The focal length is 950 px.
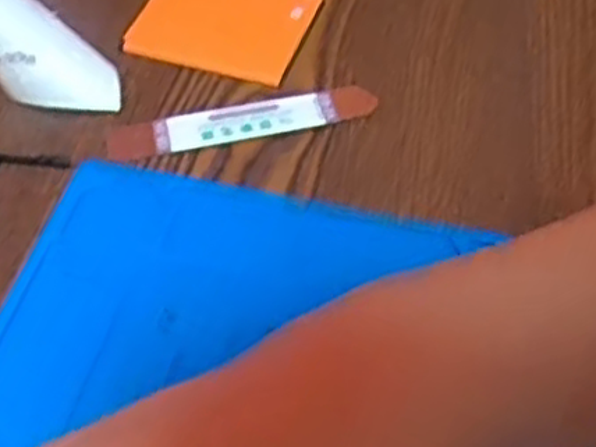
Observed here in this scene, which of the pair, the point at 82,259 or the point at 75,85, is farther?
the point at 75,85

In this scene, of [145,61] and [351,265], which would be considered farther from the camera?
[145,61]

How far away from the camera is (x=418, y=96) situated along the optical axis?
426mm

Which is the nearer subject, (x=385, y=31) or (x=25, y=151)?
(x=25, y=151)

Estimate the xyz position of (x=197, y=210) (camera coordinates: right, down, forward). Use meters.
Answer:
(-0.040, -0.005, 0.380)

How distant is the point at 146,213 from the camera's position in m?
0.381

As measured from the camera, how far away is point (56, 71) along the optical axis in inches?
16.53

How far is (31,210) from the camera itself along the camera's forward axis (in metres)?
0.387

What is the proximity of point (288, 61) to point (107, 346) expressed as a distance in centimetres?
15.9

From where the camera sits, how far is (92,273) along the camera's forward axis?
1.203 ft

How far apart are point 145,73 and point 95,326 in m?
0.136

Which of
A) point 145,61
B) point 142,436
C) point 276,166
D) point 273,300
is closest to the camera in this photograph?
point 142,436

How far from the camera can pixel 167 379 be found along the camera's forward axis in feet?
1.117

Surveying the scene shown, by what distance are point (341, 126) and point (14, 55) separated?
0.479 ft

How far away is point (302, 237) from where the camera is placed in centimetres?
37.1

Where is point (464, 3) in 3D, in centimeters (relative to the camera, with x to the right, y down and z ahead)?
(8.3, -10.9, 46.5)

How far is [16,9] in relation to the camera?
421 mm

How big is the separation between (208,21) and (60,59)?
73mm

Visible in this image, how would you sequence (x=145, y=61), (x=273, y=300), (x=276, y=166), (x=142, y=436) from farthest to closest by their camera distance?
(x=145, y=61), (x=276, y=166), (x=273, y=300), (x=142, y=436)

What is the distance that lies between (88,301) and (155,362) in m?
0.037

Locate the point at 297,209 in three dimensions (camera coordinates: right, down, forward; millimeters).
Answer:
(0, -6, 381)

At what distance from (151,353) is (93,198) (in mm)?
75

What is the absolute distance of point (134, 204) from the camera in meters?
0.383
